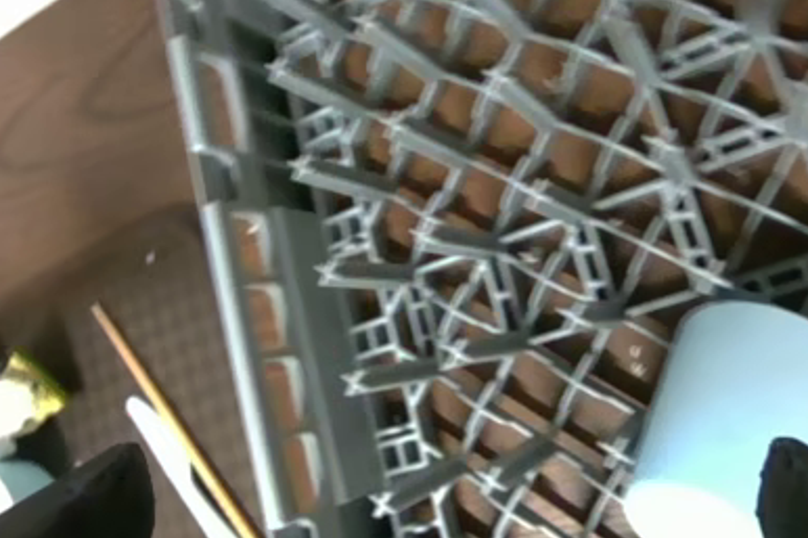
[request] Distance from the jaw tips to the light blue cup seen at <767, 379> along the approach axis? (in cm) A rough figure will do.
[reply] 13 cm
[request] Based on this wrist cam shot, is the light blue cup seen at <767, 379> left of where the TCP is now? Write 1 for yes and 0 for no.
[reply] 0
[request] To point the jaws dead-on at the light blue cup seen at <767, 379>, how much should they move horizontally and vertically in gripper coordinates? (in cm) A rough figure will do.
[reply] right 11 cm and down 7 cm
